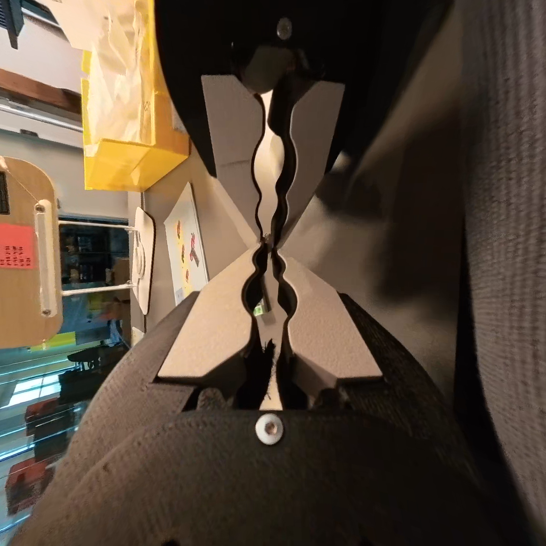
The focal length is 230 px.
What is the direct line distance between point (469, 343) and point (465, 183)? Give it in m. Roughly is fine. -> 0.07 metres
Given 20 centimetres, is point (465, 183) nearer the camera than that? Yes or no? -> yes
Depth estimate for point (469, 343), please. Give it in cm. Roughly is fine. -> 11 centimetres
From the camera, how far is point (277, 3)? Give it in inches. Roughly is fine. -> 3 inches
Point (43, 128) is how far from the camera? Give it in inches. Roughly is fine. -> 120 inches
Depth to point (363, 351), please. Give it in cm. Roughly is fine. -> 7 centimetres
